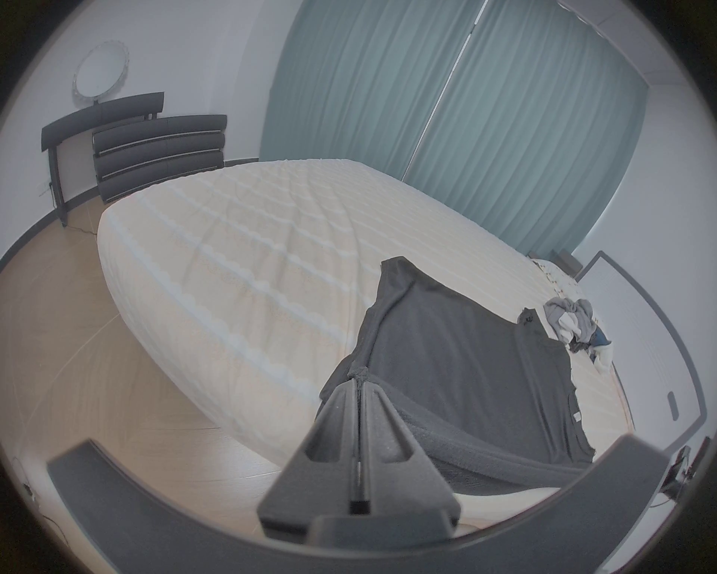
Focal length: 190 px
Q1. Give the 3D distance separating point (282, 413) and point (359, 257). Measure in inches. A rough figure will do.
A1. 11 in.

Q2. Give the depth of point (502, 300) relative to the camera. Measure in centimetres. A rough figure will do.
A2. 45 cm.

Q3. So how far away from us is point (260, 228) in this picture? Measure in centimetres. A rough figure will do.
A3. 31 cm.

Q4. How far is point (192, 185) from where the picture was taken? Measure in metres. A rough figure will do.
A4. 0.33 m.

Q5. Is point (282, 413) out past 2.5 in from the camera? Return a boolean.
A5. True

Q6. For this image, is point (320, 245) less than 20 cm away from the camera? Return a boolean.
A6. False

